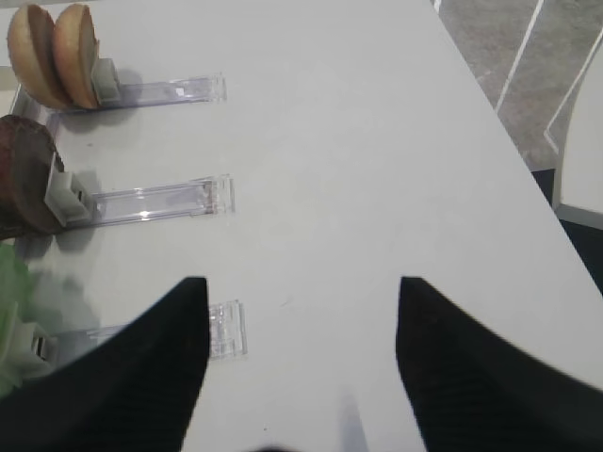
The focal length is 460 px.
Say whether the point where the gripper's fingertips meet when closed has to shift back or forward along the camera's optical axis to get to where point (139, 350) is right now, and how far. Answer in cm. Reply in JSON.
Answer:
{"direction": "back", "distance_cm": 4.1}

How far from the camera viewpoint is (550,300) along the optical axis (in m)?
0.345

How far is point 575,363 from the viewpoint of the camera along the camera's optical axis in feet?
1.040

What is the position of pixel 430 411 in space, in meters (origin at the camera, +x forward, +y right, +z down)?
(0.099, 0.027, 0.042)

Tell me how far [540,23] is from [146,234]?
2184 mm

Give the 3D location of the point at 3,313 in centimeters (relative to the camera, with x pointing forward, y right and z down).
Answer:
(27.6, -17.9, 6.0)

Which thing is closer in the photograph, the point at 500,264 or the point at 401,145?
the point at 500,264

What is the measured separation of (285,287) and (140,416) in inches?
10.91

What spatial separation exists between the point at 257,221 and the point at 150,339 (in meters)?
0.304

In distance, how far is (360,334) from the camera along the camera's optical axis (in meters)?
0.329

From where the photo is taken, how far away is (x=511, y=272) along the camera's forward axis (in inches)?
14.17

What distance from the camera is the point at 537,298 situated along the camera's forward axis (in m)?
0.347

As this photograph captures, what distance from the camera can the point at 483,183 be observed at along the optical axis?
41.6cm

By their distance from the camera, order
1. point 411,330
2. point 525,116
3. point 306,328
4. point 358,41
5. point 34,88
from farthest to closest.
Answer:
point 525,116
point 358,41
point 34,88
point 306,328
point 411,330

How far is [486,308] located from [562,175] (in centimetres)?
21.6

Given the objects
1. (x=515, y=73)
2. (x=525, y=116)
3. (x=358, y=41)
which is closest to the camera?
(x=358, y=41)

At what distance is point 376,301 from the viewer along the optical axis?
345mm

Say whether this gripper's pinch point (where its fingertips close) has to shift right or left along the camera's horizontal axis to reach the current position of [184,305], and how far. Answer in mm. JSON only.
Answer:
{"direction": "left", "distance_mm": 26}

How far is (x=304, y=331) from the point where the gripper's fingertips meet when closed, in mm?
217

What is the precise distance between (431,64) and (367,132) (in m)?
0.137

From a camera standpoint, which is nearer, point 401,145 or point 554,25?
point 401,145

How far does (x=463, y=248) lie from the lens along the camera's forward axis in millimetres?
374

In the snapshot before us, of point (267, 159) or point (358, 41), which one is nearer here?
point (267, 159)

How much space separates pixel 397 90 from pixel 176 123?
0.234 metres

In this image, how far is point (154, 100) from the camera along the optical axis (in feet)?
1.588

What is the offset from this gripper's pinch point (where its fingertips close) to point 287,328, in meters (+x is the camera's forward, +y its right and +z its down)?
(0.209, -0.011, 0.059)

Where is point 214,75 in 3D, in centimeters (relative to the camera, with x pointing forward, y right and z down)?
(51.0, -9.9, -15.0)
